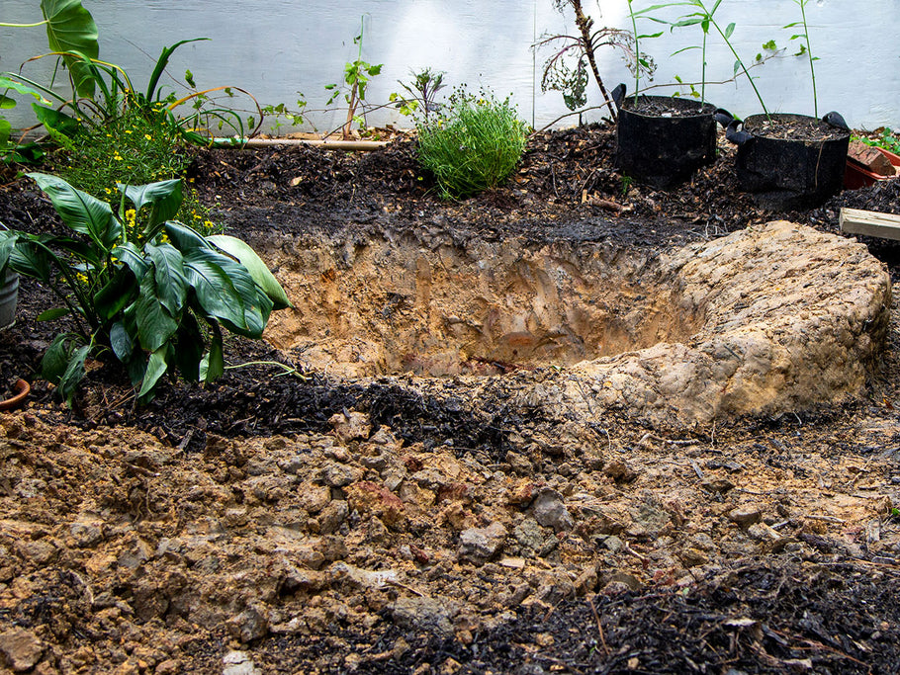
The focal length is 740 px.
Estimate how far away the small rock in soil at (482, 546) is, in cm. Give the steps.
Edges: (460, 534), (507, 534)
Actual size ≈ 15.6 cm
Size in pixels = 507 − 460 = 47 px
Distance = focal length × actual size ÷ size in pixels = 740 × 15.6 ÷ 47 = 245.6 cm
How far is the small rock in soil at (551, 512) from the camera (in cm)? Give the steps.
Edges: (543, 488), (564, 530)
Actual size ≈ 16.6 cm
Size in pixels = √((564 − 543)² + (530 − 488)²) = 47 px
Distance = focal length × actual size ÷ size in pixels = 740 × 16.6 ÷ 47 = 261.4 cm
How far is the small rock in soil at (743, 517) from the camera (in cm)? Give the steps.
Edges: (728, 516), (761, 516)
Actual size ≈ 11.3 cm
Size in pixels = 761 − 728 = 33 px
Distance = focal length × actual size ÷ size in pixels = 740 × 11.3 ÷ 33 = 253.4 cm
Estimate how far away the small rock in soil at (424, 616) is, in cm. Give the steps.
Edges: (391, 607), (452, 619)
Actual size ≈ 17.7 cm
Size in pixels = √((452 − 391)² + (619 − 607)²) = 62 px
Distance = focal length × actual size ÷ size in pixels = 740 × 17.7 ÷ 62 = 211.3 cm
